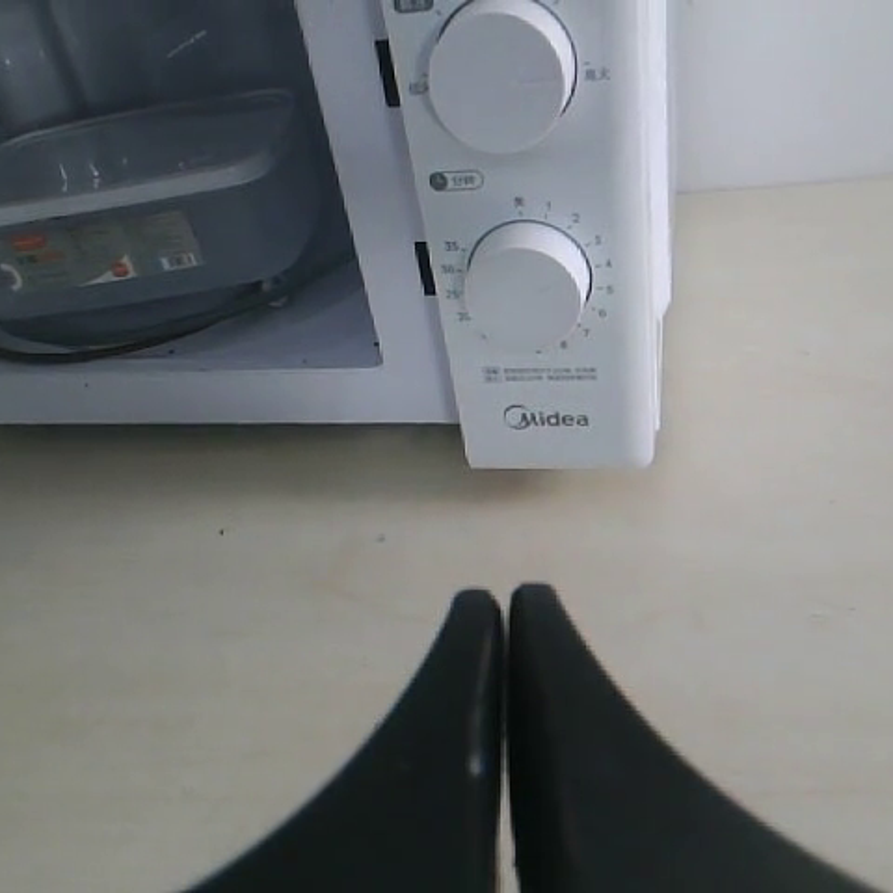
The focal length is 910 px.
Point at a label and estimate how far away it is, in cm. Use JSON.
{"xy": [49, 259], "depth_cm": 47.6}
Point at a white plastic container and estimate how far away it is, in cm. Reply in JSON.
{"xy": [190, 196], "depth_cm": 44.9}
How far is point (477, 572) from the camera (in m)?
0.368
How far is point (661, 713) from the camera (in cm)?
30.1
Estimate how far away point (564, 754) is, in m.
0.079
